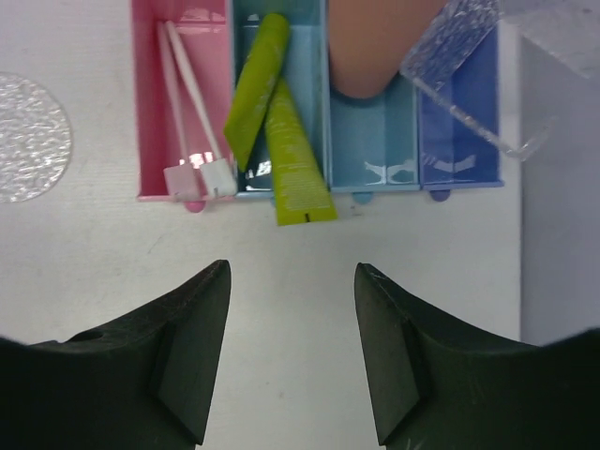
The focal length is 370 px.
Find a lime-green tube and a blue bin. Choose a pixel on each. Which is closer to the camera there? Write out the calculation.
Lime-green tube: pixel (263, 65), depth ~ 29.8 cm
Blue bin: pixel (459, 159), depth ~ 36.9 cm
Depths: 29.8 < 36.9
Closer to the camera: lime-green tube
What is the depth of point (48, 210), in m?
0.342
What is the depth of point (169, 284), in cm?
36.1
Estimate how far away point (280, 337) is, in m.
0.378
